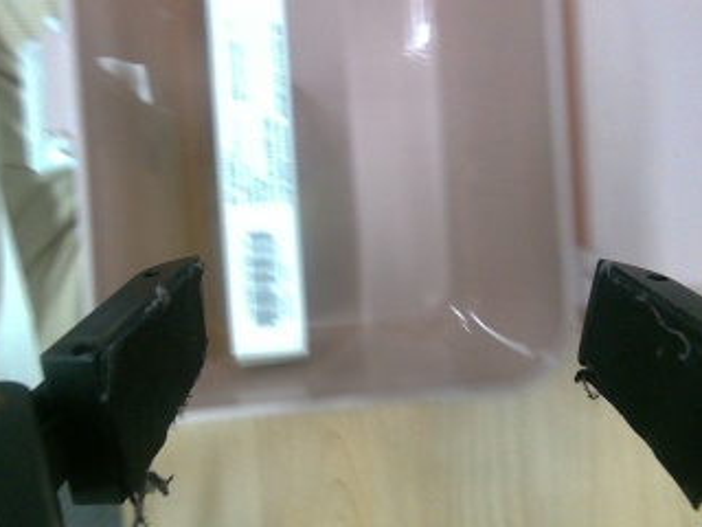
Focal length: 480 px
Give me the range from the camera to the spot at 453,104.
It's roughly 11.0 inches from the lens.
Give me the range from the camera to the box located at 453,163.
It's roughly 11.0 inches from the lens.
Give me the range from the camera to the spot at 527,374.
It's roughly 11.4 inches from the lens.
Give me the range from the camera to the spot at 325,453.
It's roughly 11.1 inches from the lens.
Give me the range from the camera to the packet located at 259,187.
It's roughly 7.2 inches from the lens.
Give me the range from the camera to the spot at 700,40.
It's roughly 11.3 inches from the lens.
